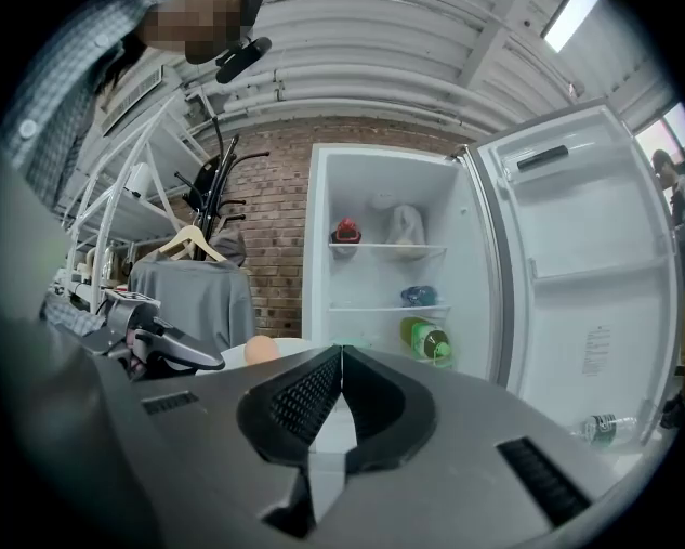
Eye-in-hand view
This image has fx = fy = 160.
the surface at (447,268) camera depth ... 51 centimeters
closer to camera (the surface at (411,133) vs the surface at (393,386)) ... the surface at (393,386)
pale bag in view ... yes
